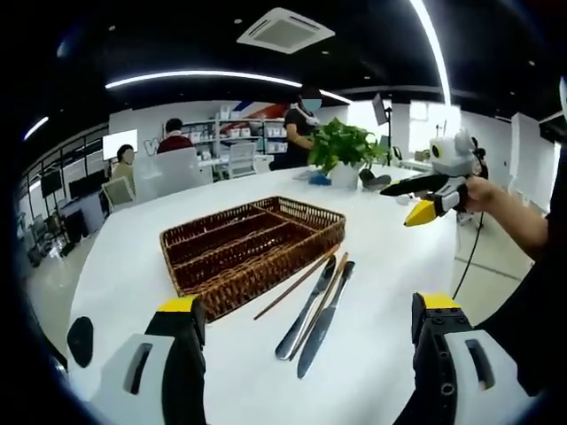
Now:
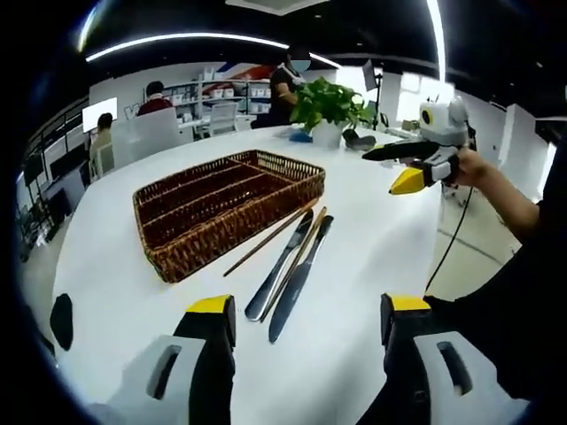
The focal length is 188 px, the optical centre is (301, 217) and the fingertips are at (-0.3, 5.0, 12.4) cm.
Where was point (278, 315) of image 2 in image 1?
[306, 354]
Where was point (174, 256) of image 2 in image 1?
[207, 300]
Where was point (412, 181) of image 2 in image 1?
[425, 213]
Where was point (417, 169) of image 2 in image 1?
[429, 201]
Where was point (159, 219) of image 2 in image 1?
[189, 263]
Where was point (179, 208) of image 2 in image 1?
[208, 254]
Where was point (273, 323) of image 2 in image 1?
[301, 361]
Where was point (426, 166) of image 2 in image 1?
[437, 198]
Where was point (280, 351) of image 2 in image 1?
[309, 385]
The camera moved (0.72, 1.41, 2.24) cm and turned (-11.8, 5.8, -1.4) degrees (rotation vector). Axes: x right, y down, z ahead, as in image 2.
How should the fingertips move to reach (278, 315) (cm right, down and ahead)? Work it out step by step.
Match in image 1: (306, 354)
Lens distortion: too large to triangulate
Depth by eye: about 17.1 cm
Right of the camera: about -2.3 cm
Down from the camera: about 9.9 cm
Offset = (right, down, depth) - fingertips = (-2.3, 9.9, 17.1) - (-0.3, 5.0, 12.4) = (-2.0, 4.9, 4.7) cm
If I closed now, would that point be between the fingertips? no
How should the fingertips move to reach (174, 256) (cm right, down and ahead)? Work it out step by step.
Match in image 1: (207, 300)
Lens distortion: too large to triangulate
Depth by eye: about 17.2 cm
Right of the camera: about -14.2 cm
Down from the camera: about 4.3 cm
Offset = (right, down, depth) - fingertips = (-14.2, 4.3, 17.2) - (-0.3, 5.0, 12.4) = (-13.9, -0.7, 4.8) cm
If I closed now, would that point be between the fingertips? no
